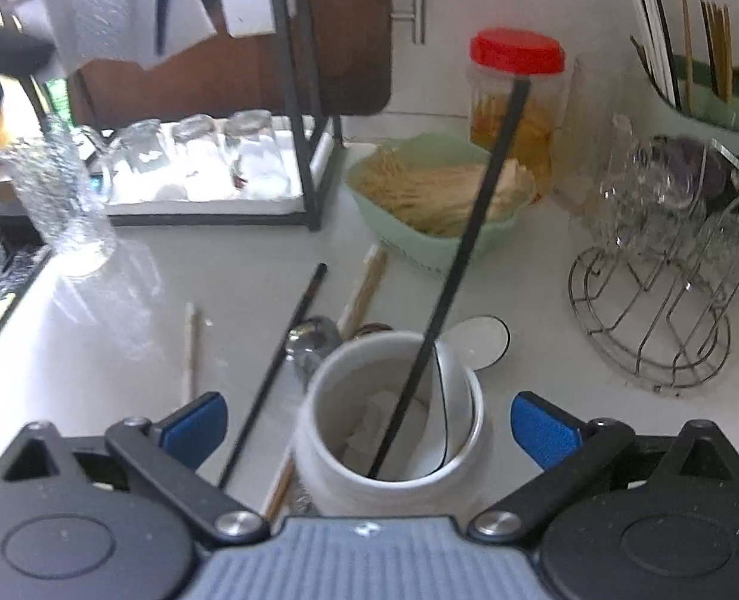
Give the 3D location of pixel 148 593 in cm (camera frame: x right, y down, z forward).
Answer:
(-2.6, 3.5, 3.9)

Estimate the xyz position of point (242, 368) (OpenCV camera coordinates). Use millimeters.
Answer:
(-95, 52, 319)

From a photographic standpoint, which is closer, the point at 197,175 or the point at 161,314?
the point at 161,314

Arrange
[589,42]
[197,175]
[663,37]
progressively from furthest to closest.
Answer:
[197,175] > [589,42] > [663,37]

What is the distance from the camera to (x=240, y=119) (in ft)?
1.320

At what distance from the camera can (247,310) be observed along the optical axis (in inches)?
14.03

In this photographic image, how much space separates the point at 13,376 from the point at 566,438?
0.446 metres

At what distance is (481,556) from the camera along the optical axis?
0.163ft

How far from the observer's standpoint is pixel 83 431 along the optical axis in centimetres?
28.1

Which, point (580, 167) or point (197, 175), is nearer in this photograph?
point (580, 167)

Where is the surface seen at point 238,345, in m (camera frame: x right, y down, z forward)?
(-0.103, 0.036, 0.333)

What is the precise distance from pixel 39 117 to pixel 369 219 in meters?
0.366

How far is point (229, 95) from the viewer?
40.9cm

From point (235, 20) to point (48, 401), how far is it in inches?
13.83

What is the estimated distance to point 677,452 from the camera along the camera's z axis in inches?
2.72

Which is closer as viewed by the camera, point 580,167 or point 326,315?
point 326,315

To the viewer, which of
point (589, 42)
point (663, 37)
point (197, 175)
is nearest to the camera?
point (663, 37)

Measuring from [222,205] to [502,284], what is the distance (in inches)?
11.04

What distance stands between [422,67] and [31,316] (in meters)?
0.499

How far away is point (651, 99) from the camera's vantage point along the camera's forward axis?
0.318 metres

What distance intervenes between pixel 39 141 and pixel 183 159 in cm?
16.7

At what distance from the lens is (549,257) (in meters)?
0.382

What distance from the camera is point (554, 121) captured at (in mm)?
380
